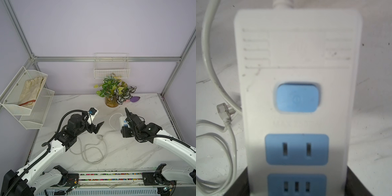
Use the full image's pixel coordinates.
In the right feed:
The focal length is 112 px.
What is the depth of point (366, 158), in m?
0.218
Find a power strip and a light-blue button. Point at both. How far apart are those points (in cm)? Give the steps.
Power strip: at (297, 51), depth ~ 5.4 cm
Light-blue button: at (297, 97), depth ~ 5.6 cm
Offset across the image ~ 2.1 cm
Depth offset = 5.6 - 5.4 = 0.2 cm
Straight-line distance = sqrt(offset across the image**2 + depth offset**2) = sqrt(2.1**2 + 0.2**2) = 2.1 cm
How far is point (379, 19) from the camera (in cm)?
24.0
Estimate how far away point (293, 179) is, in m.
0.066
